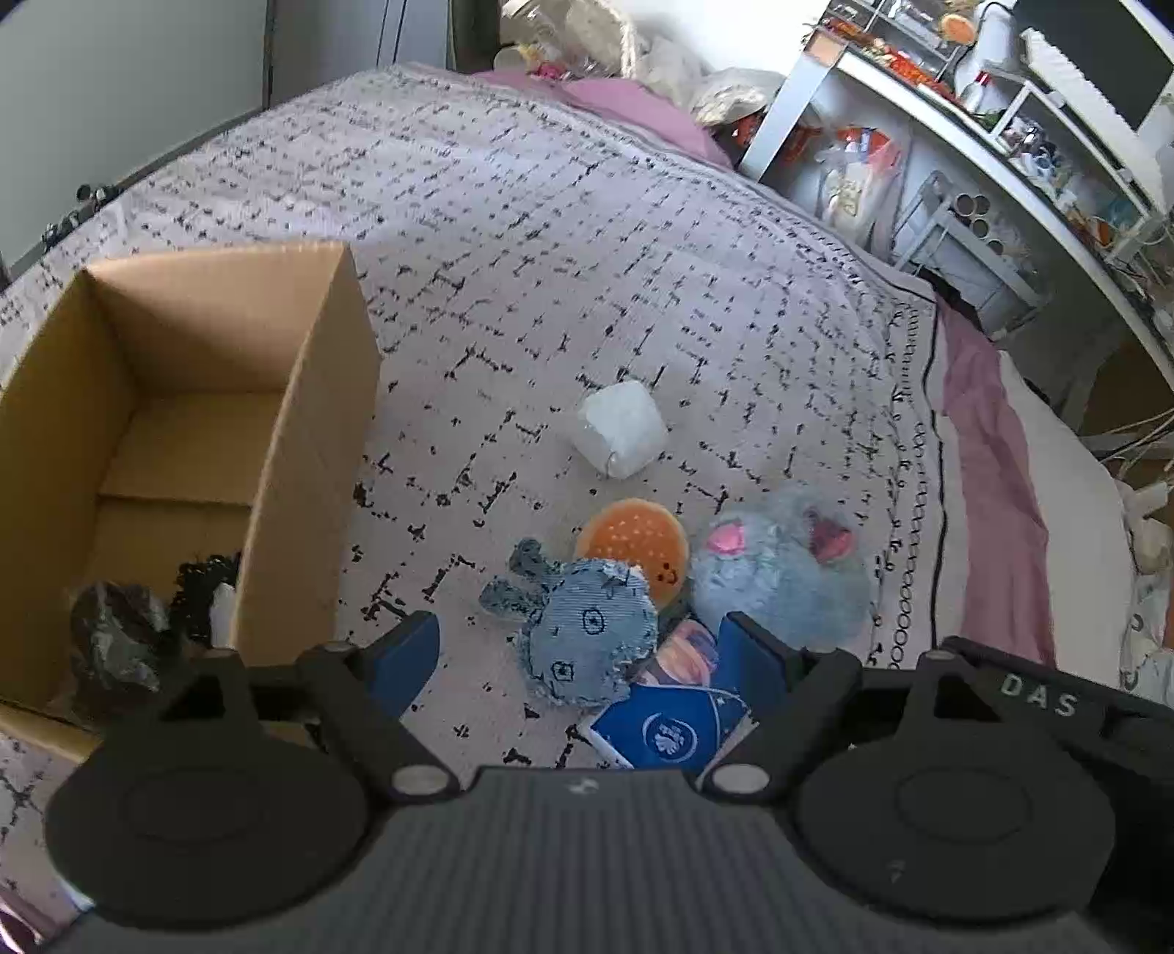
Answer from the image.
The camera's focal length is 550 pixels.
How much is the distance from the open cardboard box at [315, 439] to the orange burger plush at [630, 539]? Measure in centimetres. Measured point to point, the open cardboard box at [315, 439] and the orange burger plush at [630, 539] are 12.8 cm apart.
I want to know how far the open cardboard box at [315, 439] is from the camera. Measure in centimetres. In this image, the depth of the open cardboard box at [315, 439] is roughly 16.3 cm.
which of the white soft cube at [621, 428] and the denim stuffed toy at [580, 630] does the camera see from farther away Of the pair the white soft cube at [621, 428] and the denim stuffed toy at [580, 630], the one farther out is the white soft cube.
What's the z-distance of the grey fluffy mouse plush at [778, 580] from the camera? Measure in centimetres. Relative to the camera, the grey fluffy mouse plush at [778, 580] sits at a depth of 20.0 cm.
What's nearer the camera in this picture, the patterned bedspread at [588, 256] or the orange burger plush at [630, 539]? Between the orange burger plush at [630, 539] and the patterned bedspread at [588, 256], the nearer to the camera turns out to be the orange burger plush.
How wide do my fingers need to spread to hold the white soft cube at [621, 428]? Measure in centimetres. In reality, the white soft cube at [621, 428] is 4.5 cm wide.
